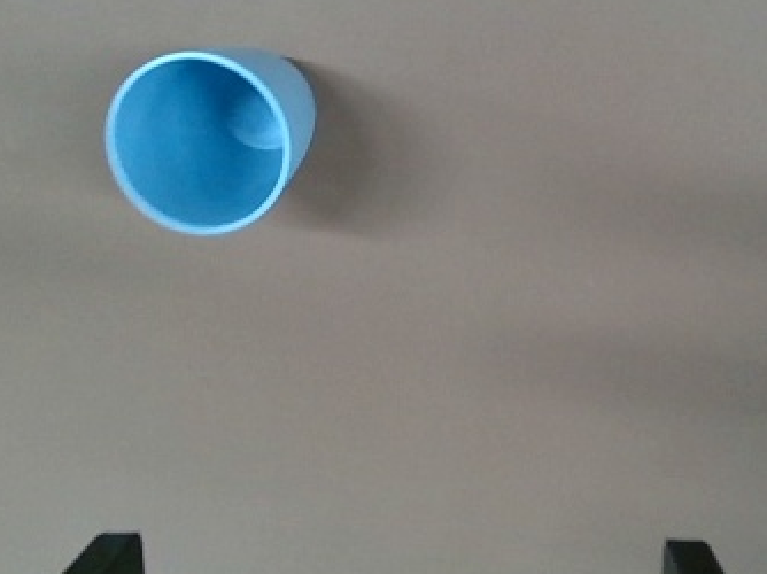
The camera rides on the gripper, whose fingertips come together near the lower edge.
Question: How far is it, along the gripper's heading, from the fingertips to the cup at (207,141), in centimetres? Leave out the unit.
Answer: 30.9

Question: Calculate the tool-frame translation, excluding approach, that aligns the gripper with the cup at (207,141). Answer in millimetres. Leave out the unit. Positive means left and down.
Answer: (+122, -74)

